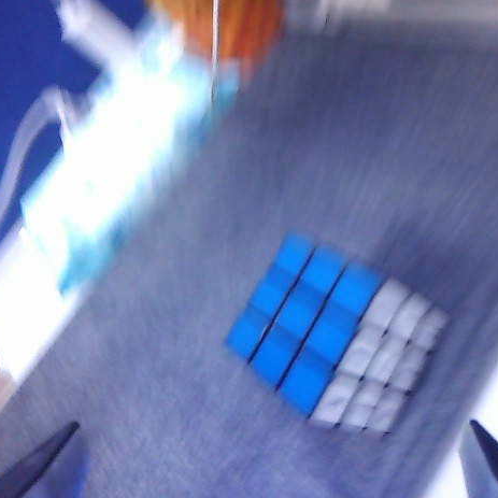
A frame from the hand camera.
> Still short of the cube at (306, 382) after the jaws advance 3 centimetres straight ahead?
Yes.
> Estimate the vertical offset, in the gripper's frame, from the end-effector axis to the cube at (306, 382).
Down by 5.3 centimetres.
